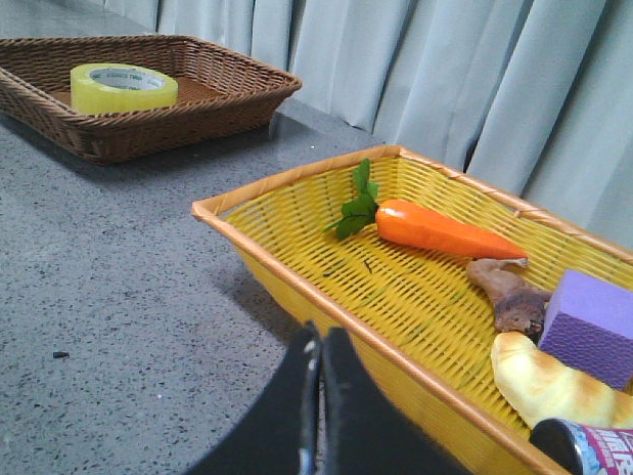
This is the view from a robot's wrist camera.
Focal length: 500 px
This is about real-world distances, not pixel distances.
Q1. Give me the direct distance from pixel (11, 456) to pixel (308, 358).
A1. 22.9cm

Q2. Give me the direct distance from pixel (403, 442) to pixel (18, 94).
A2. 51.2cm

Q3. Give me the direct distance from pixel (501, 19) to pixel (84, 59).
A3. 51.5cm

Q4. Find how much deeper pixel (84, 59) is than pixel (308, 358) in this image.
A4. 54.4cm

Q5. Work out how far pixel (501, 19) is from the camera's viewpoint.
A5. 58.4cm

Q6. Pixel (403, 442) or pixel (18, 94), farther from camera?
A6. pixel (18, 94)

Q7. Estimate the camera's range to pixel (11, 456).
A7. 24.9cm

Q8. what is distance of pixel (499, 224) to the camera
A8. 48.2cm

